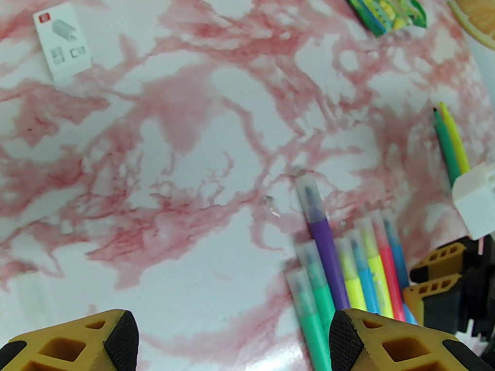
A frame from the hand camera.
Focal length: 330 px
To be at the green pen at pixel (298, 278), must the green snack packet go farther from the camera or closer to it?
closer
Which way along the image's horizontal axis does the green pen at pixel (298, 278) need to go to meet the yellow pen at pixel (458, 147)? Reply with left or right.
right
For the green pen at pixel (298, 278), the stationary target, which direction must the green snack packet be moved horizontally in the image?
left
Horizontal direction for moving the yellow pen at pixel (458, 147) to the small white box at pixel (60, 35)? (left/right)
left
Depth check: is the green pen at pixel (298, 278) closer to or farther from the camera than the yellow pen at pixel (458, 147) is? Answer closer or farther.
closer
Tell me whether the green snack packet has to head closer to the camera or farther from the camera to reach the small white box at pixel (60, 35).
closer
